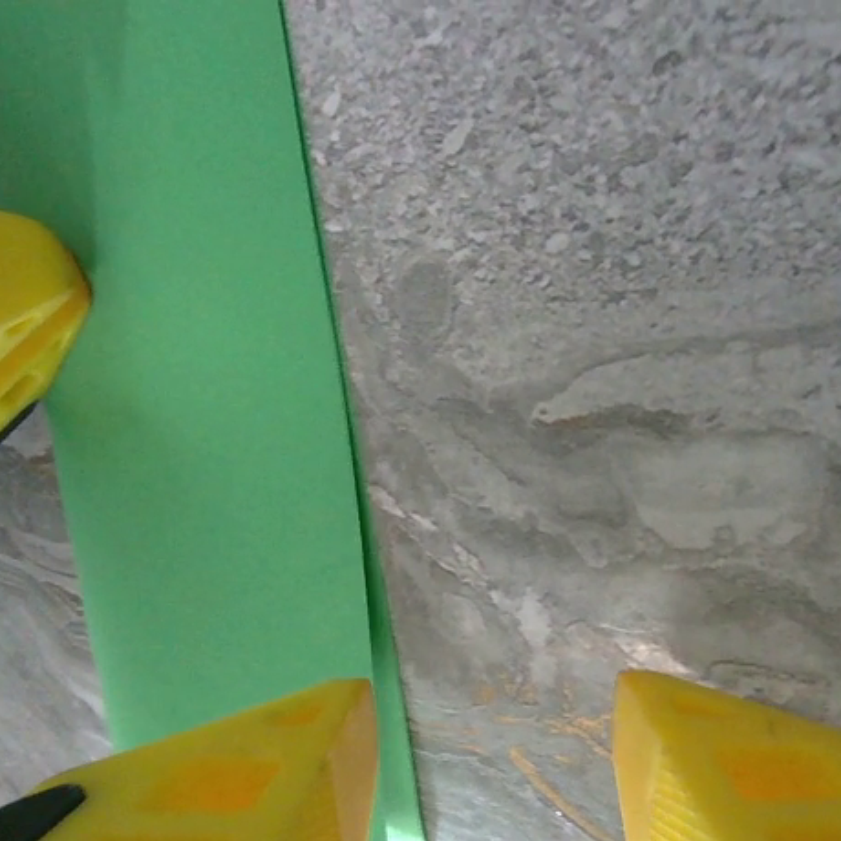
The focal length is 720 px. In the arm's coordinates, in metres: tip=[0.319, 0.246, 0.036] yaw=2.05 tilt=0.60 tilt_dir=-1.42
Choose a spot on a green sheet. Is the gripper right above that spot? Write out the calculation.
Green sheet: pixel (134, 123)
Spot straight below the gripper: (566, 640)
Offset right in the image ≈ -0.086 m
Offset up in the image ≈ 0.082 m
Image right, in the arm's axes = (cos(yaw), sin(yaw)) = (cos(2.05), sin(2.05)) = (-0.461, 0.887)
Image up, in the arm's axes = (-sin(yaw), cos(yaw)) = (-0.887, -0.461)
Move = offset right * image right + offset up * image up = -0.086 * (-0.461, 0.887) + 0.082 * (-0.887, -0.461) = (-0.033, -0.114) m
Target = tip + move = (0.319, 0.246) + (-0.033, -0.114) = (0.286, 0.132) m
Distance to move = sqrt((-0.033)^2 + (-0.114)^2) = 0.119 m
Lined up (within 0.02 m)? 0.119 >= 0.02, so no
